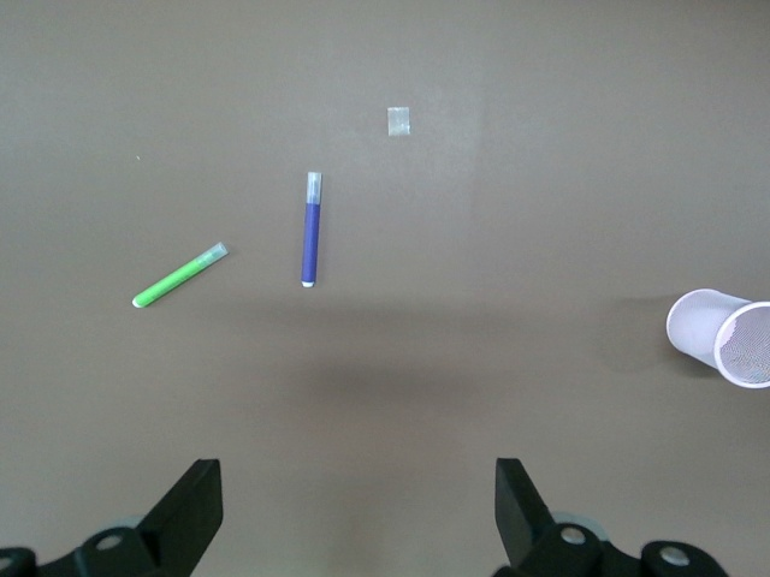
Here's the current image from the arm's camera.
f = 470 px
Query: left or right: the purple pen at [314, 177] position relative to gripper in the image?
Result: Left
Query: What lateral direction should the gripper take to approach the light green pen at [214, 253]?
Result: Left
